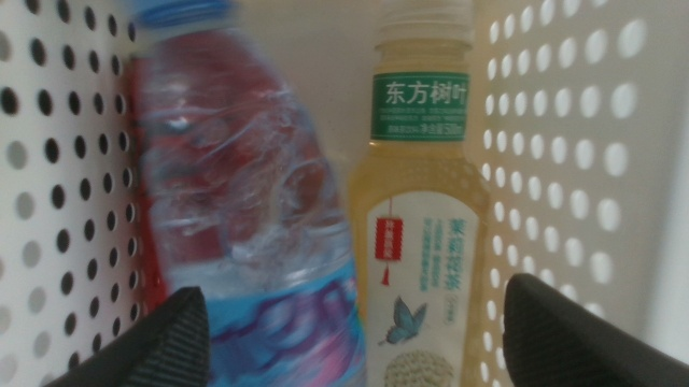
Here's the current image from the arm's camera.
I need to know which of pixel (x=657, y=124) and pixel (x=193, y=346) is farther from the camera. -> Pixel (x=657, y=124)
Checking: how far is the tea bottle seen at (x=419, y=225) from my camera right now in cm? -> 18.5 centimetres
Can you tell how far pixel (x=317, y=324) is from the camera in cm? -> 18.1 centimetres
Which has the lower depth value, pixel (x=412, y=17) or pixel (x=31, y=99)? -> Pixel (x=31, y=99)
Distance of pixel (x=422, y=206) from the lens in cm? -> 18.4 centimetres
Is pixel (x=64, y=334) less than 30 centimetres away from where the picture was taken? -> Yes
